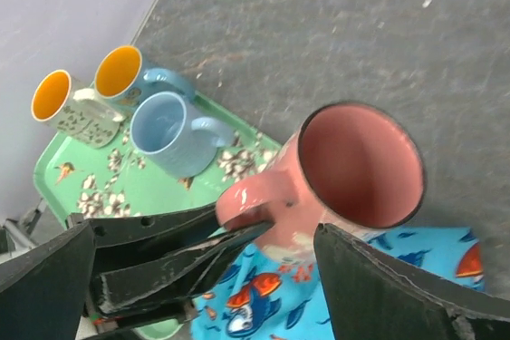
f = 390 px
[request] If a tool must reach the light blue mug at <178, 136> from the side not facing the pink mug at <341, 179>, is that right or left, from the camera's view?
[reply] Left
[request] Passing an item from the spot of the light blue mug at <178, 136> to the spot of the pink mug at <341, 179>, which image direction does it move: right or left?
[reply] Right
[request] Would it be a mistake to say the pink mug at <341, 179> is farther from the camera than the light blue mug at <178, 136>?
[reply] Yes
